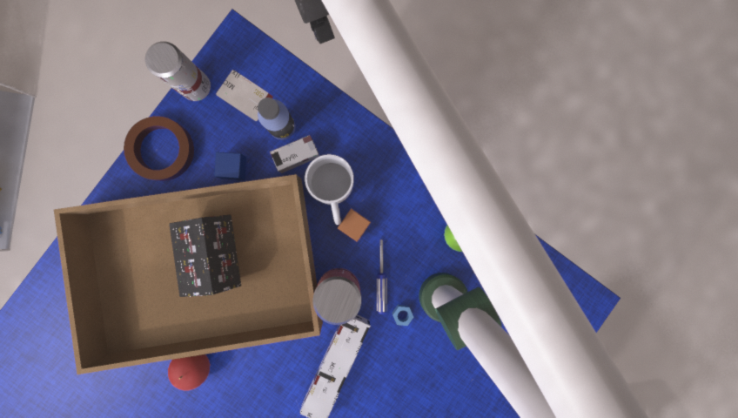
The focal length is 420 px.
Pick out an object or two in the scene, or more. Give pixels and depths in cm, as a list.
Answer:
- nut [405, 320]: 73.8 cm
- screwdriver [381, 286]: 73.3 cm
- card [242, 94]: 74.3 cm
- can [337, 297]: 63.6 cm

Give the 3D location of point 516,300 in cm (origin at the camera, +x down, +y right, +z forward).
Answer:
(5.8, 9.3, 26.4)

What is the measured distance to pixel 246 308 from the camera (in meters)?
0.735

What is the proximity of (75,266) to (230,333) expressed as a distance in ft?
0.882

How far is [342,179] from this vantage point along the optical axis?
0.745 m

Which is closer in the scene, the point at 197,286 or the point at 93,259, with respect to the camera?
the point at 197,286

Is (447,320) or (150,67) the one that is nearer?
(447,320)

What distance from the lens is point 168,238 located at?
2.397 ft

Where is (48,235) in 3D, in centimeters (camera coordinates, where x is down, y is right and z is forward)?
(9.8, -118.1, 154.1)

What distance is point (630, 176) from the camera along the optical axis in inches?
64.83

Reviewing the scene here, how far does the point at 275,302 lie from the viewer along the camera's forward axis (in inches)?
29.04

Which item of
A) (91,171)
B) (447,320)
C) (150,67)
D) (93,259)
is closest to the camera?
(447,320)

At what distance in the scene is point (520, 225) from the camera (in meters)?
0.276

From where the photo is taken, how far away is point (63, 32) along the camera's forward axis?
1555mm

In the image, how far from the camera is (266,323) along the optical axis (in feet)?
2.415

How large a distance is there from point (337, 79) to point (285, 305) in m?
1.087

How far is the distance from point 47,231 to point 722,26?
2.727m

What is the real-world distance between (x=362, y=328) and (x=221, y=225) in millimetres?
289
